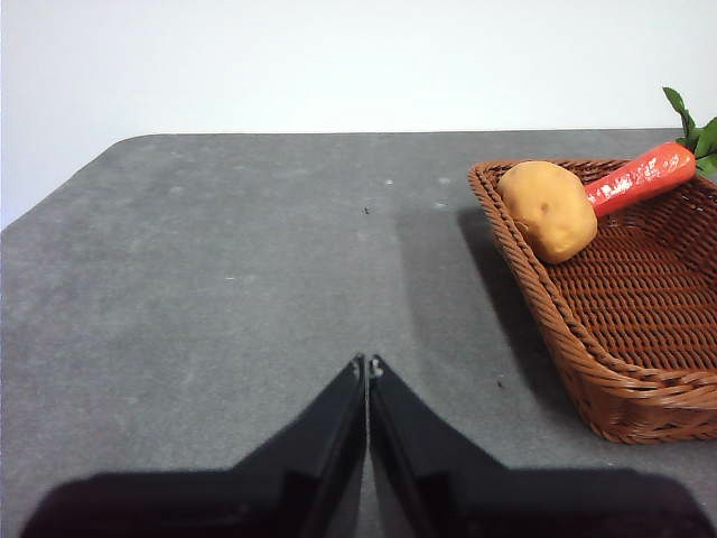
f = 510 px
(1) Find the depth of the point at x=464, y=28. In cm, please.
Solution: approximately 67.4 centimeters
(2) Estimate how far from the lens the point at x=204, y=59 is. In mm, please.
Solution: approximately 677 millimeters
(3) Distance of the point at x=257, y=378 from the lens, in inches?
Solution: approximately 12.0 inches
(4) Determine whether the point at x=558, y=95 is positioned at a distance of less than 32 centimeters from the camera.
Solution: nope
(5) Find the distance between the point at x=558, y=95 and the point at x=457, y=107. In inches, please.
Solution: approximately 5.7 inches
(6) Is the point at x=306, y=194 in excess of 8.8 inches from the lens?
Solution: yep
